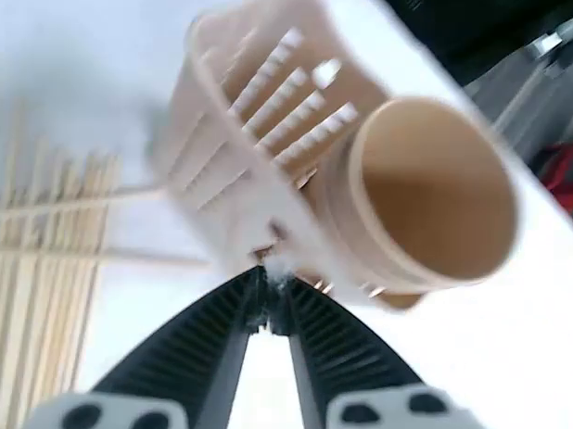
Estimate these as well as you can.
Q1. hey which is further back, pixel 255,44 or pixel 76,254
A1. pixel 76,254

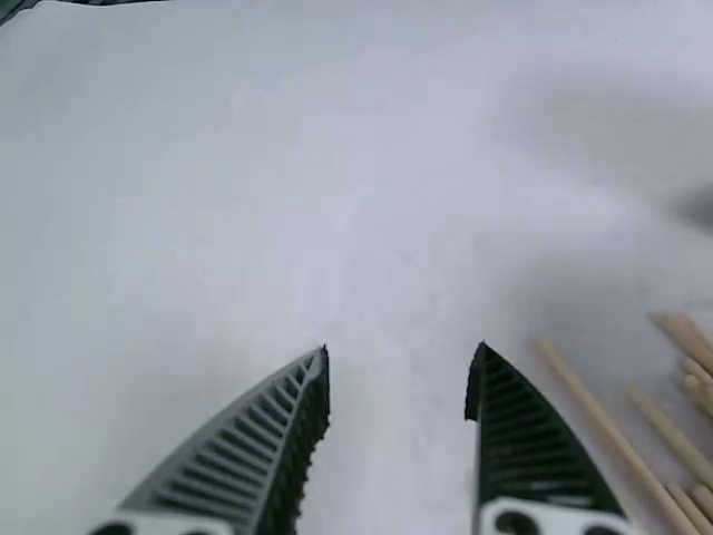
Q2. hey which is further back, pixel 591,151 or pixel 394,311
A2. pixel 591,151

